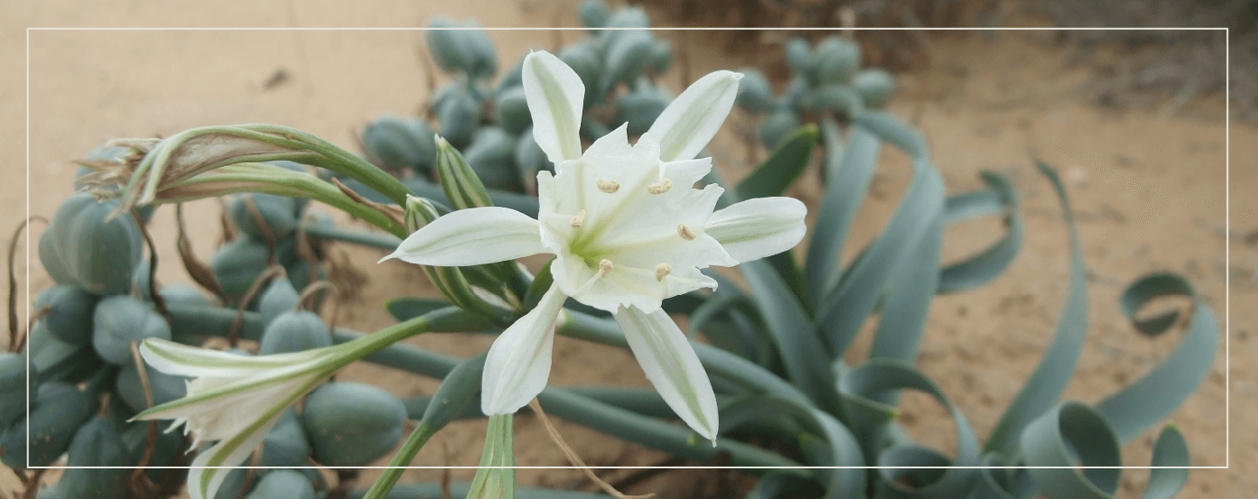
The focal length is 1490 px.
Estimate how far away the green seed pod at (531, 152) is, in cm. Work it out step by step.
Edges: (527, 129), (550, 170)
Actual size: about 1.8 cm
Size in the image = sqrt((550 - 527)^2 + (170 - 129)^2) = 47 px
Distance from the camera = focal length * actual size / size in the image = 1490 * 1.8 / 47 = 57.1 cm
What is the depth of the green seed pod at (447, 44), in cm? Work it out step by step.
Edges: (450, 19), (450, 72)
Actual size: about 2.1 cm
Size in the image = 72 - 19 = 53 px
Distance from the camera = focal length * actual size / size in the image = 1490 * 2.1 / 53 = 59.0 cm
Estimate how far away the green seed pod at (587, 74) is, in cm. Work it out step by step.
Edges: (566, 46), (595, 103)
Actual size: about 2.4 cm
Size in the image = sqrt((595 - 566)^2 + (103 - 46)^2) = 64 px
Distance from the camera = focal length * actual size / size in the image = 1490 * 2.4 / 64 = 55.9 cm
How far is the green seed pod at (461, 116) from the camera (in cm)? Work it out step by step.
Edges: (459, 90), (459, 148)
Actual size: about 2.3 cm
Size in the image = 148 - 90 = 58 px
Distance from the camera = focal length * actual size / size in the image = 1490 * 2.3 / 58 = 59.1 cm
